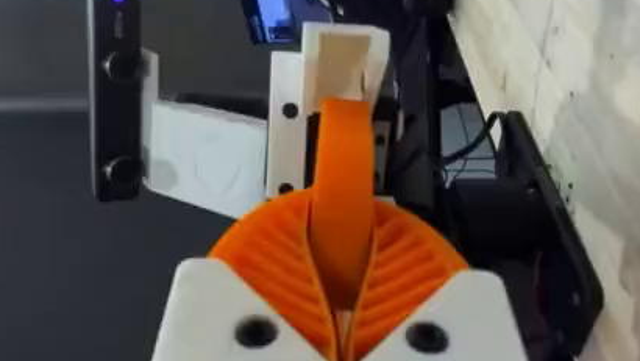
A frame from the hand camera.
For the surface at column 408, row 47 versus the surface at column 509, row 17, closer to the camera is the surface at column 509, row 17.
The picture puts the surface at column 141, row 349 at a depth of 223 centimetres.
The picture puts the surface at column 61, row 21 at a depth of 311 centimetres.
Of the surface at column 170, row 246 and the surface at column 3, row 17, the one farther from the camera is the surface at column 3, row 17.
The depth of the surface at column 22, row 307 is 238 centimetres.
In the real scene, the surface at column 141, row 349 and the surface at column 22, row 307 are separated by 58 centimetres, point to point.
The actual distance between the surface at column 408, row 47 and the surface at column 61, row 21 is close to 265 centimetres.
